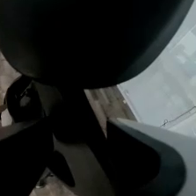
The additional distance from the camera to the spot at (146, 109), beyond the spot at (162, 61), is 27 cm.
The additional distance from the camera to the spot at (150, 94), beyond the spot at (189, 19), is 55 cm.
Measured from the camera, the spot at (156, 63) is 165 cm away.
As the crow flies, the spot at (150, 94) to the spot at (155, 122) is 38 cm.
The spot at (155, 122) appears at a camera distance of 179 cm.
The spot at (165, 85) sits 163 cm from the camera.
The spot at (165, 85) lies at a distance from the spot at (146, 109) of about 43 cm.
